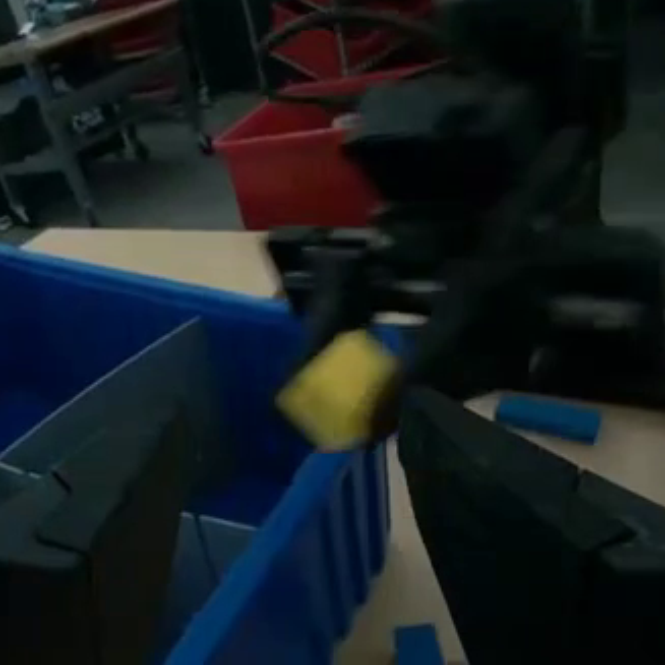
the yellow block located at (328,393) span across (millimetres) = 31
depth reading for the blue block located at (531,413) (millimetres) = 629
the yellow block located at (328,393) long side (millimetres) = 46
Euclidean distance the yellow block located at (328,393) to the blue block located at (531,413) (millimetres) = 459
